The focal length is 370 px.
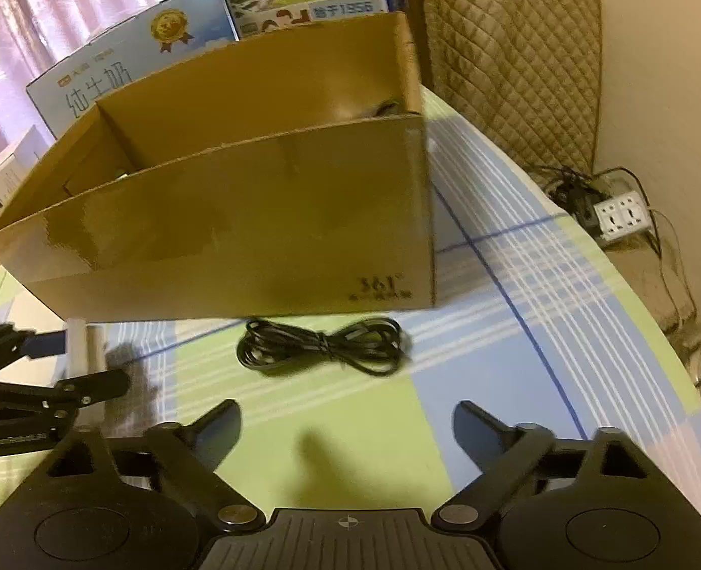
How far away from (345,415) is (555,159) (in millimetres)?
759

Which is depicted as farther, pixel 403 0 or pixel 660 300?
pixel 660 300

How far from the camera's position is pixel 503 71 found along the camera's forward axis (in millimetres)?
544

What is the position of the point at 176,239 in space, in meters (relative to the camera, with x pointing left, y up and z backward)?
(0.093, 0.026, -0.186)

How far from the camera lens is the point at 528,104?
0.60 metres

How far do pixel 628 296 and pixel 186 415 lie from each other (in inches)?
11.83

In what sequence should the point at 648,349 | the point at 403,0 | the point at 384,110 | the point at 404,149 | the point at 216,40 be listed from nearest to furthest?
the point at 404,149
the point at 648,349
the point at 384,110
the point at 216,40
the point at 403,0

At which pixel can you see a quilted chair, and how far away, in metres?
[515, 51], 0.526 metres

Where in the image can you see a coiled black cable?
(320, 352)

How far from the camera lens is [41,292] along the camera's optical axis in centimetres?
24.4

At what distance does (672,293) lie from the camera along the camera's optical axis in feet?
1.71

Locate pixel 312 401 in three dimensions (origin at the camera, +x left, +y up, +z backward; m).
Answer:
(0.021, -0.066, -0.206)

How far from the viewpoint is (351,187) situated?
0.16 meters

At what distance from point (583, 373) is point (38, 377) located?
0.44 metres

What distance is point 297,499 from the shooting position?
0.17 meters

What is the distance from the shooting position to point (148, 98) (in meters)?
0.32

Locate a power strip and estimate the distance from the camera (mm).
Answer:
(621,215), 557 mm

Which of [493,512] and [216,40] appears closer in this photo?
[493,512]

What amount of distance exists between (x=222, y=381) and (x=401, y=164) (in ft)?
0.56

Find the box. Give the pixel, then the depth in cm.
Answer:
[247,248], 19.0 cm

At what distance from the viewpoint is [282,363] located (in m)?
0.21
